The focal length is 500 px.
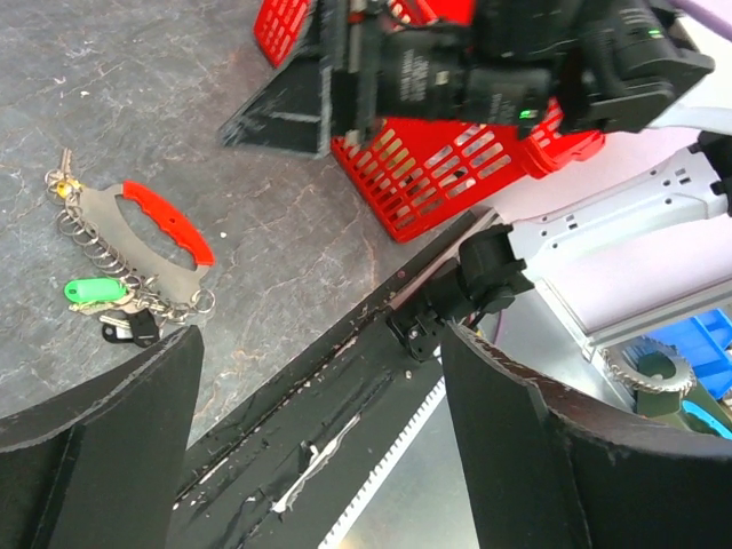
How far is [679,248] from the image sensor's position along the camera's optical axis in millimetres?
788

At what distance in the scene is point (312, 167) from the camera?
66.0 cm

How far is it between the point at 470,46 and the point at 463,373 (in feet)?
0.791

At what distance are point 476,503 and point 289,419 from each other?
1.234ft

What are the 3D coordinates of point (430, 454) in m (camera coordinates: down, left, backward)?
(0.204, -0.072, -0.563)

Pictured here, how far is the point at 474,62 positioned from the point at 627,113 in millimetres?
98

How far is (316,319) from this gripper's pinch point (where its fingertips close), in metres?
0.404

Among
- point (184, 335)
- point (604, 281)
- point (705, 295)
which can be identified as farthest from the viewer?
point (604, 281)

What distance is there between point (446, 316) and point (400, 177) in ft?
0.613

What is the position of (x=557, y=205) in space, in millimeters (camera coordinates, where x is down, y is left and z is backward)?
(-117, -320, -857)

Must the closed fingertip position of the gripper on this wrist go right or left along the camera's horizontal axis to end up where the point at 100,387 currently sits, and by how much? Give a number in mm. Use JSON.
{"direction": "left", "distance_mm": 39}

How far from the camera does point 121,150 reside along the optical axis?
487 mm

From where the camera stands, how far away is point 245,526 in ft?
1.315

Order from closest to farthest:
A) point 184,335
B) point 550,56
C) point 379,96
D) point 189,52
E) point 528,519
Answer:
point 528,519
point 184,335
point 550,56
point 379,96
point 189,52

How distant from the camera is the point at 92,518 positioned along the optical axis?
76 millimetres

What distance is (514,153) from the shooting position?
527mm

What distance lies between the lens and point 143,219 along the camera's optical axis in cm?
46.8

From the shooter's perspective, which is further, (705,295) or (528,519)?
(705,295)

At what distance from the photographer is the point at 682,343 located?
959mm

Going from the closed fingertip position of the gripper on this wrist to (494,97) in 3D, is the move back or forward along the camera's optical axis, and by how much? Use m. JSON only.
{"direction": "forward", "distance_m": 0.161}

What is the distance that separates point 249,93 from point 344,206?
0.647ft

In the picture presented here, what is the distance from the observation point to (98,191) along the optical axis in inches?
17.76

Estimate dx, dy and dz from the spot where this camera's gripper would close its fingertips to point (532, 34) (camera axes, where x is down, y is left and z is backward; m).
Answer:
(-0.149, -0.103, -0.124)

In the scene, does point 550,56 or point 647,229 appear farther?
point 647,229

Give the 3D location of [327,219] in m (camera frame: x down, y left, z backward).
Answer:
(-0.071, 0.050, -0.633)

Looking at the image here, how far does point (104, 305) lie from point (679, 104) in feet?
1.505
